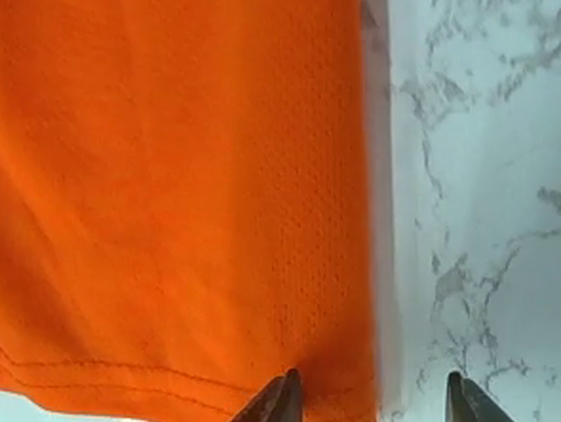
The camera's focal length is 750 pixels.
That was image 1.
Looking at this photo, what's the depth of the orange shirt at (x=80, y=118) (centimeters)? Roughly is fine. 17 cm
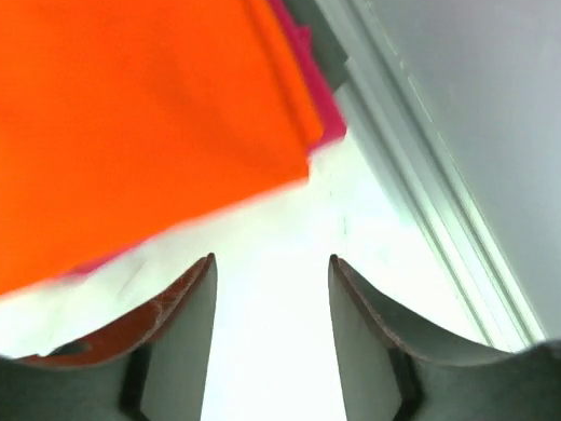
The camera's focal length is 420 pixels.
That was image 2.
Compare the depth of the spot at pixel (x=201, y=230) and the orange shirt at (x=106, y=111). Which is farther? The spot at pixel (x=201, y=230)
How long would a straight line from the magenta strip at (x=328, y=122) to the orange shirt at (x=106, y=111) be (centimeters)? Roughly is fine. 14 cm
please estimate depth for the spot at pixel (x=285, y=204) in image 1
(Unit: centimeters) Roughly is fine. 15 cm
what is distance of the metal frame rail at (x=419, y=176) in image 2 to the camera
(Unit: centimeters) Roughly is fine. 31 cm
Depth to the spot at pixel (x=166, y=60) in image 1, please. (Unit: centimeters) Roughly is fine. 15 cm
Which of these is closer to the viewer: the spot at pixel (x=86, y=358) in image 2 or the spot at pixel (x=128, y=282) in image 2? The spot at pixel (x=86, y=358) in image 2
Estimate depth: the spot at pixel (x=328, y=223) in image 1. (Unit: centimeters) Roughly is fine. 14 cm
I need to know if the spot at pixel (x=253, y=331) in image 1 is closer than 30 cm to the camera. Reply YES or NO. YES
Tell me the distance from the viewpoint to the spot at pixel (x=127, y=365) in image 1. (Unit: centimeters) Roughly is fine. 18 cm
